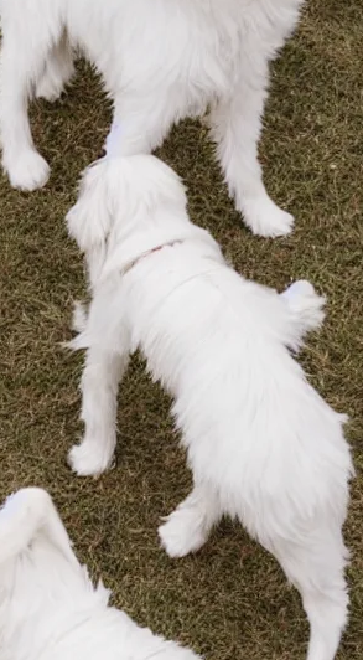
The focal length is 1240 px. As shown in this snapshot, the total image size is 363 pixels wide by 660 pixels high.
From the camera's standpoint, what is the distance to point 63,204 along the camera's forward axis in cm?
458

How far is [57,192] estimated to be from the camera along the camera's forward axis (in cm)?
462

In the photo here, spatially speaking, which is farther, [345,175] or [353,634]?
[345,175]

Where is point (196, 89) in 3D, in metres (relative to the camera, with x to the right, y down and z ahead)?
(0.04, -0.73, 3.95)

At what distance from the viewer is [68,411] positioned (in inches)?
160

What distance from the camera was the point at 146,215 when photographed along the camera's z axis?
3.32 metres

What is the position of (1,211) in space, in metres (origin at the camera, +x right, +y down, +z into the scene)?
(-0.66, -0.43, 4.56)

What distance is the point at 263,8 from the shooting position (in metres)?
3.95

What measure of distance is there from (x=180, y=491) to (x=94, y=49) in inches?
58.5

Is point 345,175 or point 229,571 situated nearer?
point 229,571

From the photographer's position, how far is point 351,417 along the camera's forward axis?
4.07m

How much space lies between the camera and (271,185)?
4.67 m

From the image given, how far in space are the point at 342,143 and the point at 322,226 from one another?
415 mm

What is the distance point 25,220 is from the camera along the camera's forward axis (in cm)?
453

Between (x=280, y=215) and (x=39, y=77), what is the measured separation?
1.00 metres

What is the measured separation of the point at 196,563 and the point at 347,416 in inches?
29.1

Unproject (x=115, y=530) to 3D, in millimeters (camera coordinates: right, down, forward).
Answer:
(-202, 619, 3794)

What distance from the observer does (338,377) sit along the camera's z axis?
13.7ft

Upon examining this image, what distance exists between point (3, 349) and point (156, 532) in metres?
0.88

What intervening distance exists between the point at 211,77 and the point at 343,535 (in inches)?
57.4
